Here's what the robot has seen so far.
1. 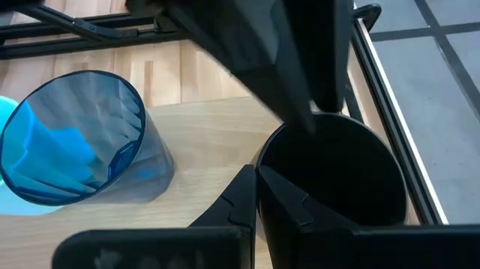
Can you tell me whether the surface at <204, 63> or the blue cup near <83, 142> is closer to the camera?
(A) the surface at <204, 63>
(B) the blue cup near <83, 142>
B
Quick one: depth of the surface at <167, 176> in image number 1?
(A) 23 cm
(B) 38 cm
A
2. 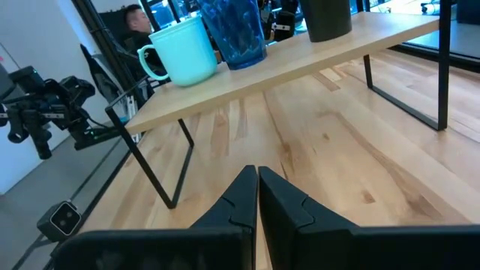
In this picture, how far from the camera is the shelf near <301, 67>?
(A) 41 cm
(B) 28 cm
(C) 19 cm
B
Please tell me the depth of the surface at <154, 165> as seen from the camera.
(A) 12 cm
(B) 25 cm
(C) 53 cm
C
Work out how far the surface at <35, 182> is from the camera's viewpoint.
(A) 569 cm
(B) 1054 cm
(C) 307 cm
C
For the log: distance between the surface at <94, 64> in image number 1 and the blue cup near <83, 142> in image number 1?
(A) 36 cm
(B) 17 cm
A
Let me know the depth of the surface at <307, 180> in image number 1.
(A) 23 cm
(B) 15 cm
B
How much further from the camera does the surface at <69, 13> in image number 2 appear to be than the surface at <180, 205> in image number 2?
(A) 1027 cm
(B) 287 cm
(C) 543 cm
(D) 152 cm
B
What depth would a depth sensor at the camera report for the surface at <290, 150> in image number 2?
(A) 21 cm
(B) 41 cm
B
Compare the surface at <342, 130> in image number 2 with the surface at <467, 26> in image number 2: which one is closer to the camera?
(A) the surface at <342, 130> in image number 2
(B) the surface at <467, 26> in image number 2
A
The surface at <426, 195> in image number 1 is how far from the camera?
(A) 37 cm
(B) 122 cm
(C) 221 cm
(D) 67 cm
A
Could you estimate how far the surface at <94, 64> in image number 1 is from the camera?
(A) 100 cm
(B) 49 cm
B
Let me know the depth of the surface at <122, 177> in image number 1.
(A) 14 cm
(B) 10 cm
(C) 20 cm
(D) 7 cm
A
